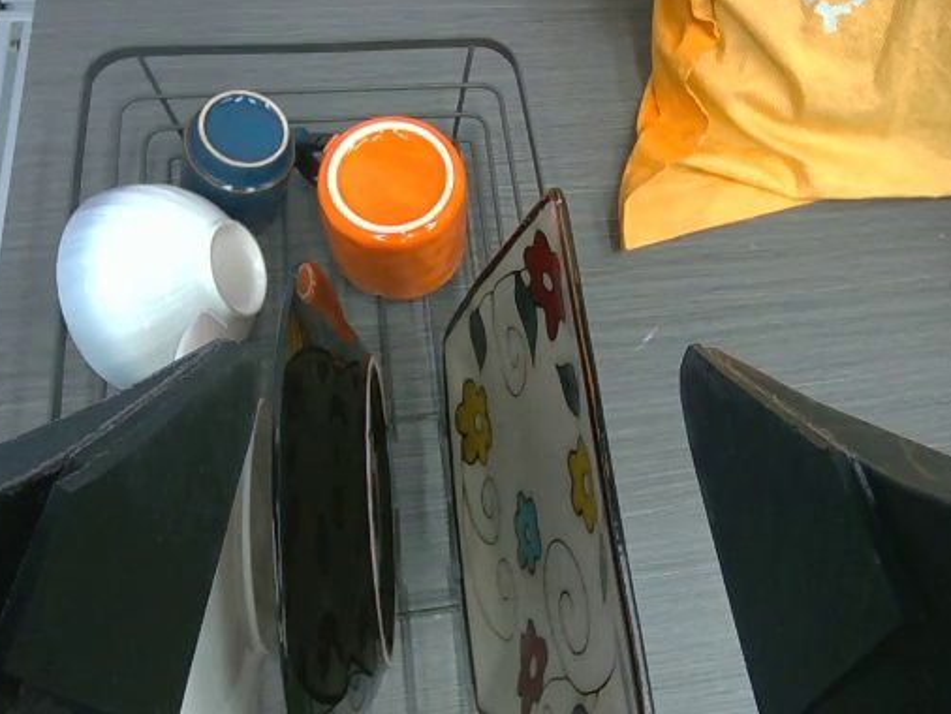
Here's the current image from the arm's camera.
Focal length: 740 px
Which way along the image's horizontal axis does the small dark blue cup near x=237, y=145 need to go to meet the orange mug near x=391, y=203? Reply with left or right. right
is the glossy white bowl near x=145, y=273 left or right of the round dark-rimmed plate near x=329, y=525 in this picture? left
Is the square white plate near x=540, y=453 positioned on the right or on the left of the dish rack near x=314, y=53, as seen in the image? right
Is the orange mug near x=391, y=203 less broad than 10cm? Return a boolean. true
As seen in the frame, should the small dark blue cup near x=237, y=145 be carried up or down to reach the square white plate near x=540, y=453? down
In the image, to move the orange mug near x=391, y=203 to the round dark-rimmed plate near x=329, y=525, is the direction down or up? down
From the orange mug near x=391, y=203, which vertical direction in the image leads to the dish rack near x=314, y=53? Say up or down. up
